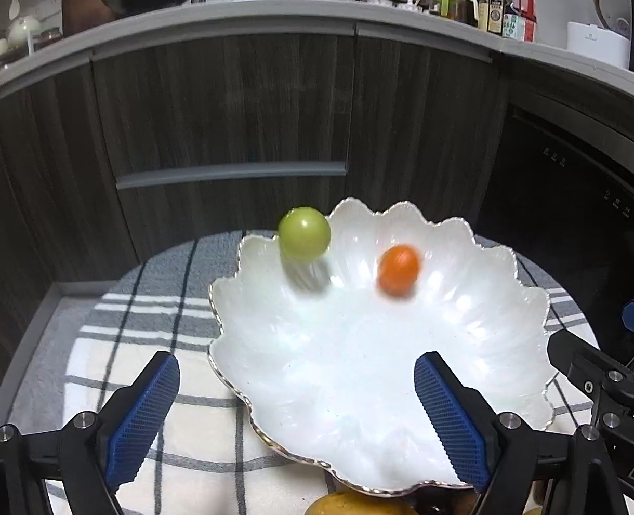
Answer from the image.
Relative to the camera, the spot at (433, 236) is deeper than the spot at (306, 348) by six centimetres.
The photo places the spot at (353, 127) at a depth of sixty-nine centimetres.
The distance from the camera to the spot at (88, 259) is eighty centimetres.
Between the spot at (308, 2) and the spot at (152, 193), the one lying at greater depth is the spot at (152, 193).
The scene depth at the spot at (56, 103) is fifty centimetres.
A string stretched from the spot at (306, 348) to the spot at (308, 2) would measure sixty-two centimetres.
